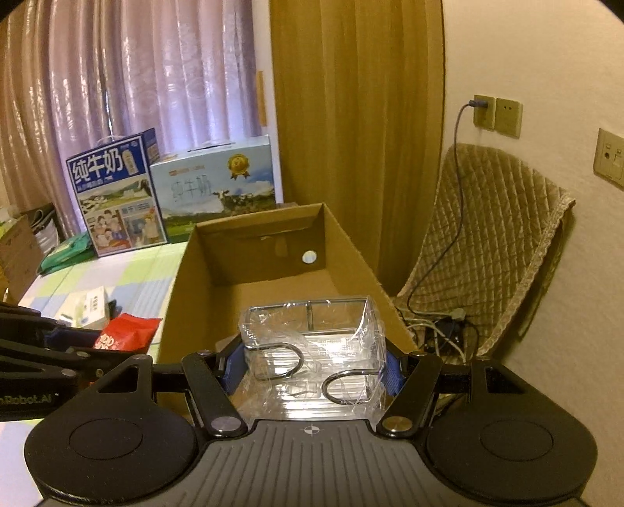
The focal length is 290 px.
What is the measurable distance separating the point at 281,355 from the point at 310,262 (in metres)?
0.39

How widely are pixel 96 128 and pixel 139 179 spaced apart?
3.687 feet

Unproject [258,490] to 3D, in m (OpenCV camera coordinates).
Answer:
(-0.009, 0.037, 0.039)

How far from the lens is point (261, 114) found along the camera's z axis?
98.2 cm

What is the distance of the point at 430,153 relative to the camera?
2.628 feet

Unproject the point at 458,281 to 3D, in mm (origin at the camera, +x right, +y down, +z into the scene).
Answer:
(400, 33, 715)

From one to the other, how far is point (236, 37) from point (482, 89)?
118.2 cm

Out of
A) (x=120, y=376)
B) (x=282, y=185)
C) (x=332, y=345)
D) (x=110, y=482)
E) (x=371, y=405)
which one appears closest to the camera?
(x=110, y=482)

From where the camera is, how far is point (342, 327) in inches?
5.41

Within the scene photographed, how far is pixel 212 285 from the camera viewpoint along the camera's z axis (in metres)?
0.48

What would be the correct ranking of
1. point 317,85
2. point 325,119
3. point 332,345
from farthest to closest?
point 325,119 → point 317,85 → point 332,345

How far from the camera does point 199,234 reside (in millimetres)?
439

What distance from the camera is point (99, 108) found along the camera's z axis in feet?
3.54

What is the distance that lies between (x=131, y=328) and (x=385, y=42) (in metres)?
0.84

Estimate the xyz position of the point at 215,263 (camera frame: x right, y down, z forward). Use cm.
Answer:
(-15.9, -1.1, 47.6)

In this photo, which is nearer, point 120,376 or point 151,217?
point 120,376

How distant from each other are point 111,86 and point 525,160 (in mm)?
1781

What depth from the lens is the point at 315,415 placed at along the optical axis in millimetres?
108

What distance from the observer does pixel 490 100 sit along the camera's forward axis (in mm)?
533

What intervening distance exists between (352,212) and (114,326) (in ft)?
2.56

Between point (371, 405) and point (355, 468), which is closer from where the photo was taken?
point (355, 468)

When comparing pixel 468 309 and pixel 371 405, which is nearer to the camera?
pixel 371 405

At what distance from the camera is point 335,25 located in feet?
1.79
